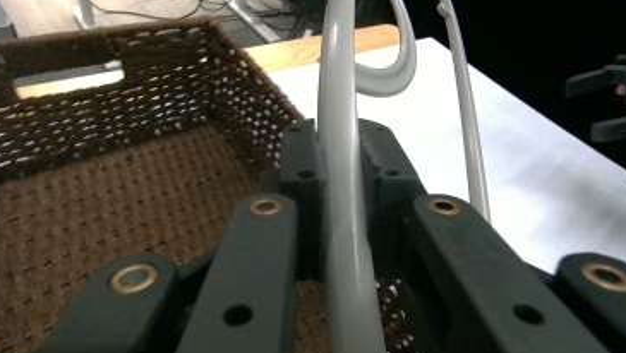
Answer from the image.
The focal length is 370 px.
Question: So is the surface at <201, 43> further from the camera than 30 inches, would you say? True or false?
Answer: False.

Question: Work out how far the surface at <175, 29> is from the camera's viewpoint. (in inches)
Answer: 13.4 inches.

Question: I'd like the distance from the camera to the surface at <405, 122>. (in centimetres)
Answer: 53.3 centimetres.

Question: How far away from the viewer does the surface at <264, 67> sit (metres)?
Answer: 0.574 metres.

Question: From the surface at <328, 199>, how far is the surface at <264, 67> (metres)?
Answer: 0.518 metres.

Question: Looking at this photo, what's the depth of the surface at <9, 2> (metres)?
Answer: 1.593 metres.

